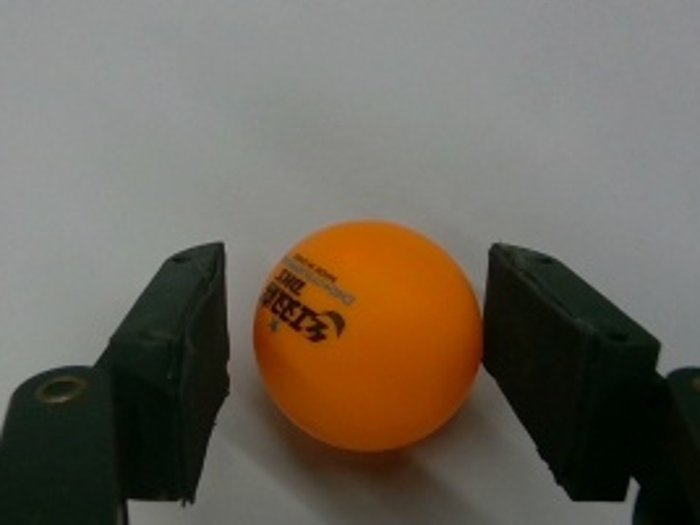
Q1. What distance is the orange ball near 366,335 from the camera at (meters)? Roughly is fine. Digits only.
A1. 0.08

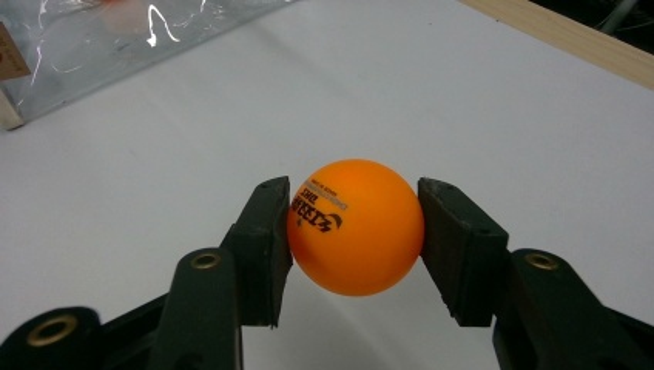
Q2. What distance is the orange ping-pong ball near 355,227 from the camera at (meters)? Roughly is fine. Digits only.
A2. 0.08

